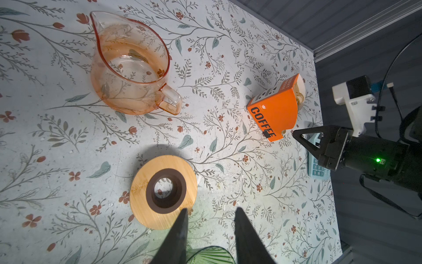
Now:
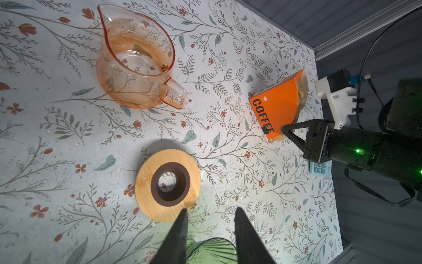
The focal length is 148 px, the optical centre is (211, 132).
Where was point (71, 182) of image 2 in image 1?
[64, 190]
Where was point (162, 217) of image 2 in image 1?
[157, 225]
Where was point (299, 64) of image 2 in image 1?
[298, 66]
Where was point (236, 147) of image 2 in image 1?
[233, 152]
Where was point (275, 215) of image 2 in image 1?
[273, 219]
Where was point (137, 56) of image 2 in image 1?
[132, 61]
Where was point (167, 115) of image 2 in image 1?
[163, 120]
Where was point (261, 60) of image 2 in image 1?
[260, 62]
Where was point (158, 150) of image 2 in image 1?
[153, 156]
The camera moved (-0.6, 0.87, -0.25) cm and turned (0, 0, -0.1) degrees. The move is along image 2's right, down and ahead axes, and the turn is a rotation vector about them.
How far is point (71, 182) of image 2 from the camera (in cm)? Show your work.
In image 1: (64, 190)
Lens distortion: small
Without the rotation = (64, 190) rotated by (0, 0, 0.1) degrees = (64, 190)
Parallax in y = 190 - 182 = 8 px, too small to triangulate
Estimated depth ≈ 18.8 cm
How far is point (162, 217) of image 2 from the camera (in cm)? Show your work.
In image 1: (157, 225)
Lens distortion: small, but non-square pixels can throw off triangulation
Estimated depth ≈ 21.2 cm
